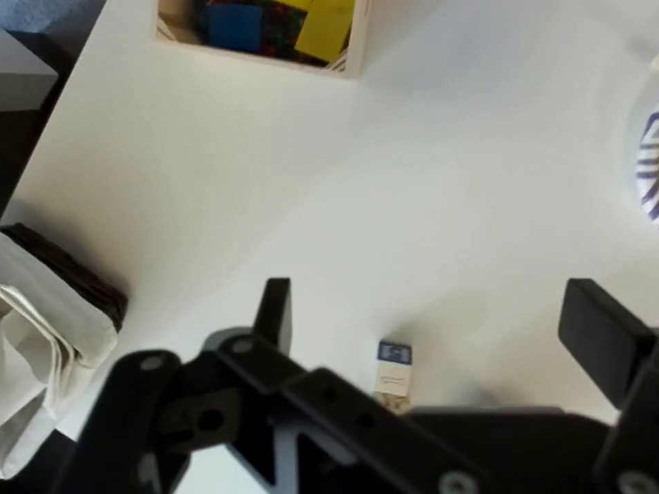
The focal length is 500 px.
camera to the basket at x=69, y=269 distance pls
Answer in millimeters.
About 424 millimeters.
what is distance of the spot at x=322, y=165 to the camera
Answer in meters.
About 0.395 meters.
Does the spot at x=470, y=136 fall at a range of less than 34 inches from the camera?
Yes.
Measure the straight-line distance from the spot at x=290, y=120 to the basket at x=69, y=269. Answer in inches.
About 8.8 inches.
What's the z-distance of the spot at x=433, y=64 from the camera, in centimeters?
About 36.3 centimeters.
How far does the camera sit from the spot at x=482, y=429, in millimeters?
About 91 millimeters.
